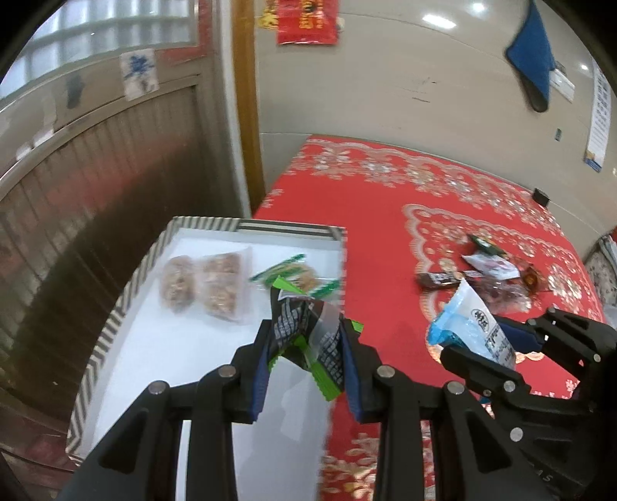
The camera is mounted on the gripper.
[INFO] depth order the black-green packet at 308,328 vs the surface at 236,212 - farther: the surface at 236,212
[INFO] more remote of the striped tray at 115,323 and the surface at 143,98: the surface at 143,98
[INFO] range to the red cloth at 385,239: 30.6 centimeters
